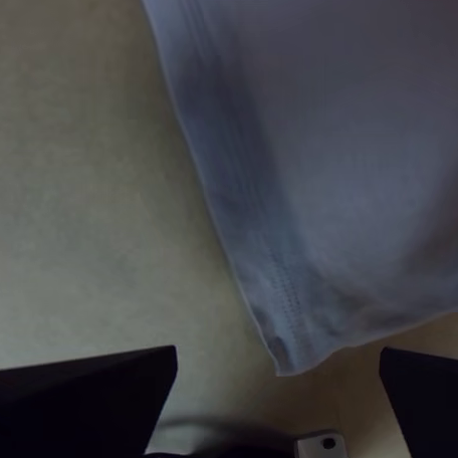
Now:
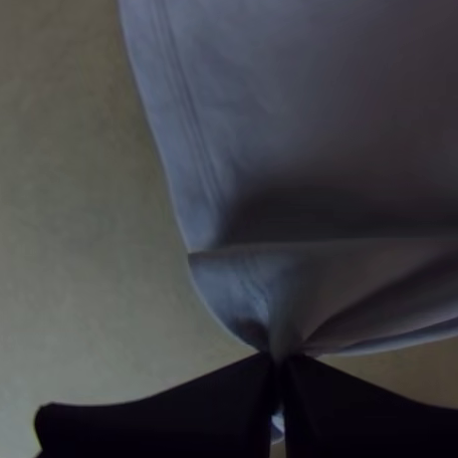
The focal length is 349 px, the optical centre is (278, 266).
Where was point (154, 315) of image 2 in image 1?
[138, 201]
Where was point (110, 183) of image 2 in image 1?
[98, 61]
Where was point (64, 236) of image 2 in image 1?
[46, 124]
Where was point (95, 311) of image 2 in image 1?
[75, 203]
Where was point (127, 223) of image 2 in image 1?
[113, 100]
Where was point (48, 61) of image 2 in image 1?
out of view
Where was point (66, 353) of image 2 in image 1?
[43, 258]
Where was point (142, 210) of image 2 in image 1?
[130, 85]
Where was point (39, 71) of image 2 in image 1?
out of view
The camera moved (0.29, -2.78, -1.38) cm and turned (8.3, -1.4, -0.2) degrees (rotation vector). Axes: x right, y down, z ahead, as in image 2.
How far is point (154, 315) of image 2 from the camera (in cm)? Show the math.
In image 1: (138, 201)
Lens distortion: too large to triangulate
Depth by eye ≈ 14.0 cm
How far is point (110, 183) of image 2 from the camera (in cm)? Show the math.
In image 1: (98, 61)
Lens distortion: too large to triangulate
Depth by eye ≈ 12.6 cm
